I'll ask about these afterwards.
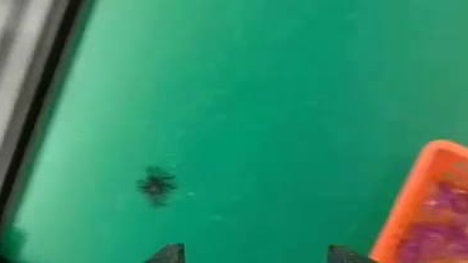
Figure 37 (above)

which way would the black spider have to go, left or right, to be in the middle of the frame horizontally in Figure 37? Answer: right
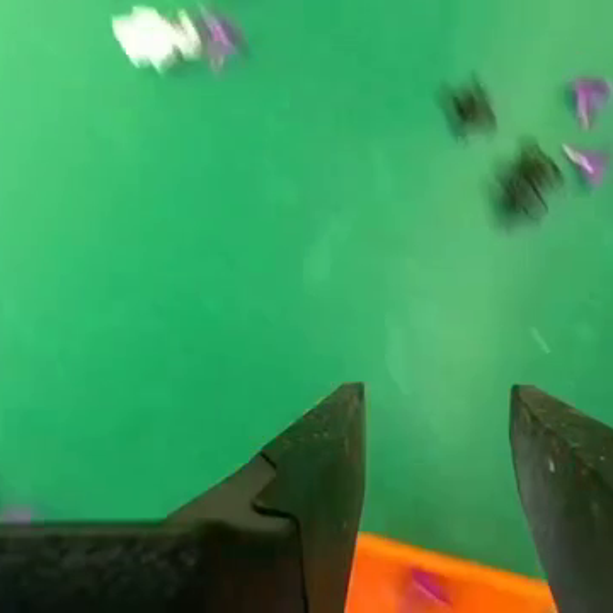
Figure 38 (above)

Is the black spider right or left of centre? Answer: right
